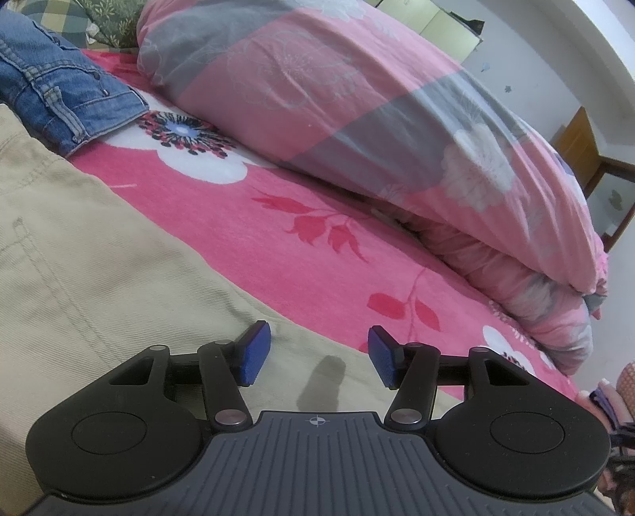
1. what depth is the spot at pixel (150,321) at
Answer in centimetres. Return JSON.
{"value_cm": 10.8}
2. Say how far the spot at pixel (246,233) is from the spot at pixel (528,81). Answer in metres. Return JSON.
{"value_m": 2.753}
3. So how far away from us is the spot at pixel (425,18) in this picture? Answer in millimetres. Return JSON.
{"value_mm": 1402}
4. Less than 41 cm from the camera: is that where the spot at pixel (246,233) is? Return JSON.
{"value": true}
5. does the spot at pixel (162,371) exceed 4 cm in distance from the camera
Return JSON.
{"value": true}
